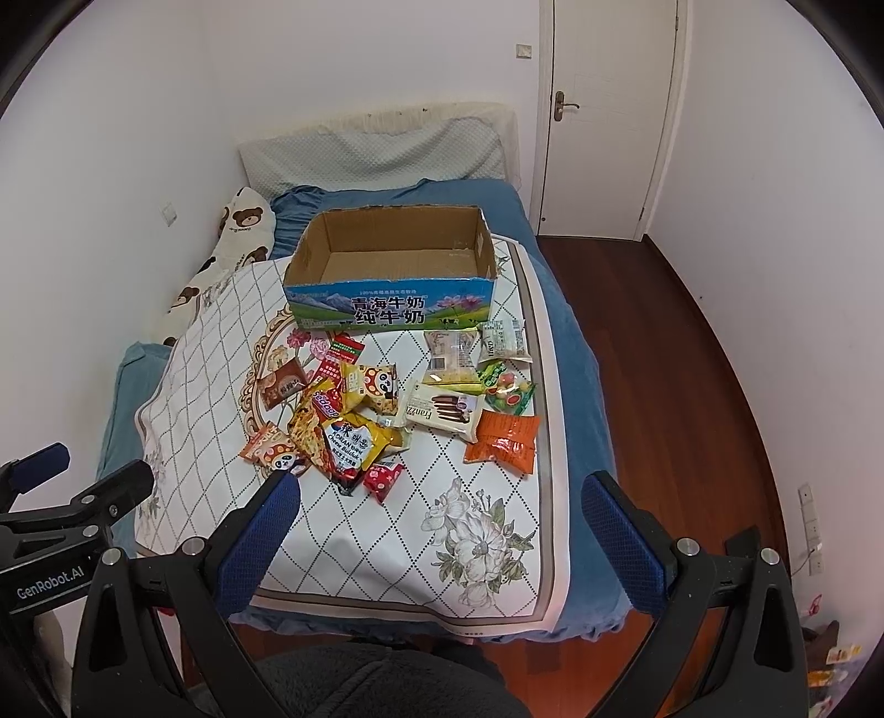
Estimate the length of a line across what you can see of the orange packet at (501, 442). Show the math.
Physical size ≈ 8.2 cm
Edge pixels: (476, 439), (535, 446)
Size in the image = √((535 − 476)² + (446 − 439)²) = 59 px
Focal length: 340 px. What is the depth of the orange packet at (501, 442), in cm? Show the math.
Depth = focal length × physical size ÷ size in the image = 340 × 8.2 ÷ 59 = 47.3 cm
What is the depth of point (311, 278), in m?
0.592
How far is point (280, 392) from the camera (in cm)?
53.0
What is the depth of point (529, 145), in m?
1.497
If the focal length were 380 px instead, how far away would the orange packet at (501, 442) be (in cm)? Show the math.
Depth = focal length × physical size ÷ size in the image = 380 × 8.2 ÷ 59 = 52.8 cm
